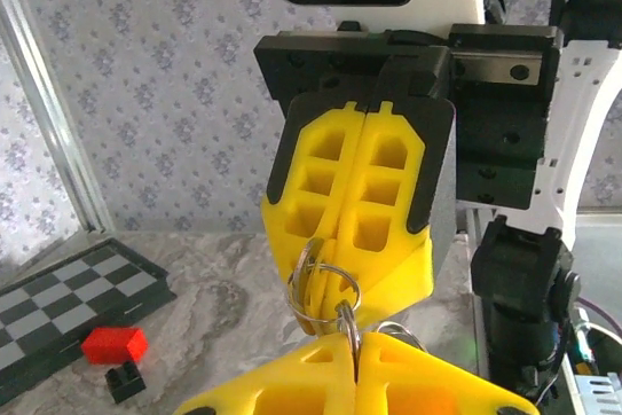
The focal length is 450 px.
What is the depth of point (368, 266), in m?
0.119
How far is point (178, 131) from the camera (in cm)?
80.1
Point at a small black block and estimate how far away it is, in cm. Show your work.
Position in the image: (125, 381)
Endpoints: (117, 368), (131, 396)
Span in pixels = sqrt((131 - 117)**2 + (396 - 368)**2) = 31 px
Actual span ~ 3.3 cm
Depth = focal length * actual span / span in pixels = 450 * 3.3 / 31 = 47.9 cm
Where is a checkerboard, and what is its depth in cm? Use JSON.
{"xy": [107, 284], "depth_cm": 59.6}
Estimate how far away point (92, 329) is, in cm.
53.6
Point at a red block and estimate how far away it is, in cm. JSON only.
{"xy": [109, 346], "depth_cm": 50.6}
